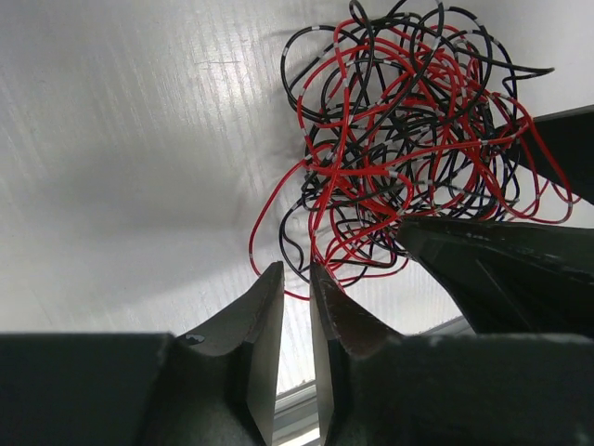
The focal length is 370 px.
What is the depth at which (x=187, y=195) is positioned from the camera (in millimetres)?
149

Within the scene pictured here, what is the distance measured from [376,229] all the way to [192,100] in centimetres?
9.6

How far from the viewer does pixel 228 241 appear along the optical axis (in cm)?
16.3

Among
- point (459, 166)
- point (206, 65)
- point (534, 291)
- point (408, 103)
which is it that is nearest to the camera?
point (534, 291)

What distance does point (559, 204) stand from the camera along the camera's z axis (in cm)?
22.8

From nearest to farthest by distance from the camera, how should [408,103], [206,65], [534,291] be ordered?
[534,291] < [206,65] < [408,103]

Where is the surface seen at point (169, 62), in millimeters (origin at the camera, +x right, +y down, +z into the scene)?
(-41, -60, 129)

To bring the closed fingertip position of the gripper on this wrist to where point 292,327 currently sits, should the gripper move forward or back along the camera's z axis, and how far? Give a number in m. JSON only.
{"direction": "forward", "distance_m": 0.045}

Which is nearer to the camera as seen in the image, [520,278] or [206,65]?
[520,278]

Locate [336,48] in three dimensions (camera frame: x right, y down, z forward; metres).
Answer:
(0.020, -0.071, 0.140)

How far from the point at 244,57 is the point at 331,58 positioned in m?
0.036

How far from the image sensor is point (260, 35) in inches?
5.31

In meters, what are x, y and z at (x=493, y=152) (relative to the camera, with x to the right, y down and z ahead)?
(0.099, -0.037, 0.168)

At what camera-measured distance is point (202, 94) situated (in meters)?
0.136

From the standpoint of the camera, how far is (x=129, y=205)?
14.4cm

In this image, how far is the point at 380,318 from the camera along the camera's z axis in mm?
215

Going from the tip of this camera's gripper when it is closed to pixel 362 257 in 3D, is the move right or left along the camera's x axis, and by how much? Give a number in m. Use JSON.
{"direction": "right", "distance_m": 0.042}

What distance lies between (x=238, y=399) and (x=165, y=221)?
11.0 cm

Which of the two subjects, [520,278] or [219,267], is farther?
[219,267]

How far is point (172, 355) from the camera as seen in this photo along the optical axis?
0.034 m

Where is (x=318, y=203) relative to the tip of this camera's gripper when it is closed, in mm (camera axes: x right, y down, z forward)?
(17, -29, 15)

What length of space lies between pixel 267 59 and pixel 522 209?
17.7 centimetres

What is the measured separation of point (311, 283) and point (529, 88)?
0.163m

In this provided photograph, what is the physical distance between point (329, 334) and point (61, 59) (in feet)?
0.398

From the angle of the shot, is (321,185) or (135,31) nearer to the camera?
(135,31)

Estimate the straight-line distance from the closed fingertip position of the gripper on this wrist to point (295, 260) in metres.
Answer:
0.030

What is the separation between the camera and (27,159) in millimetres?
127
